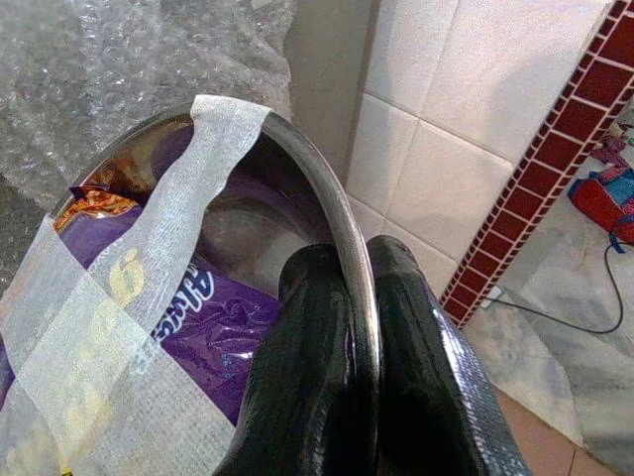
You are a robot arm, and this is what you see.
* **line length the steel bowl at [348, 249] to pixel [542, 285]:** 112.4 cm
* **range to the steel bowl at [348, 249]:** 7.5 cm
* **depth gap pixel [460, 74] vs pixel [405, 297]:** 54.3 cm
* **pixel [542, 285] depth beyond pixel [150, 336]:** 93.2 cm
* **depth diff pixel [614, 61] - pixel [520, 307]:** -50.4 cm
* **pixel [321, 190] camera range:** 8.7 cm
